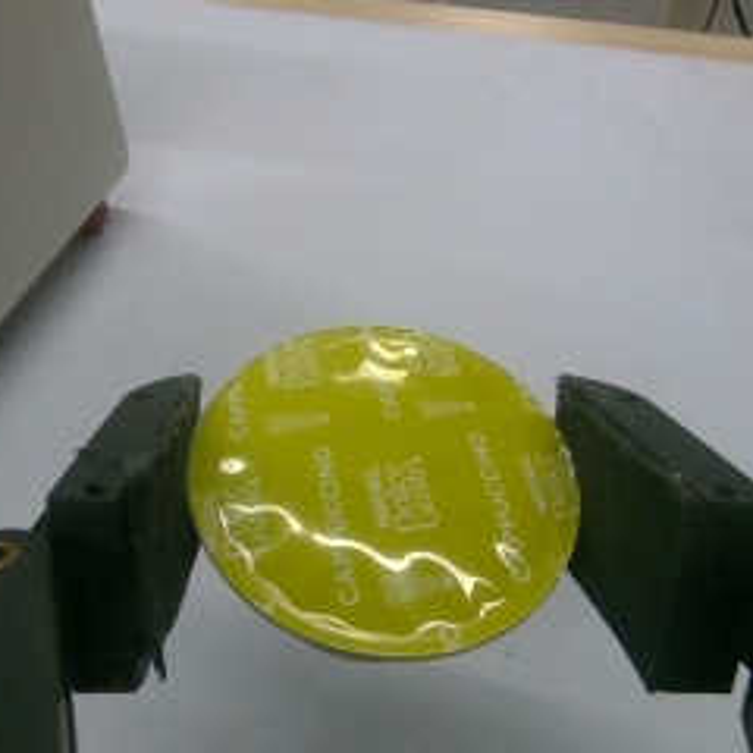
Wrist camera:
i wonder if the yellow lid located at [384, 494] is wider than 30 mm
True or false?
True
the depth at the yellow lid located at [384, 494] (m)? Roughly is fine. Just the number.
0.09
